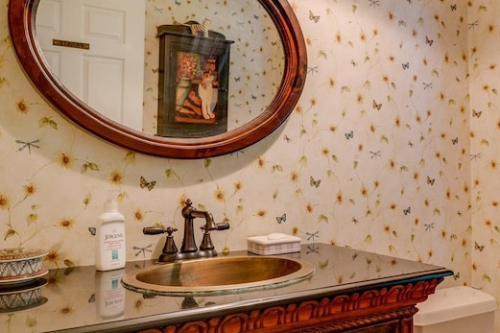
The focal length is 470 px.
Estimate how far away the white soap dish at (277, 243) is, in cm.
150.7
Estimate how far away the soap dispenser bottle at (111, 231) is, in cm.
123.2
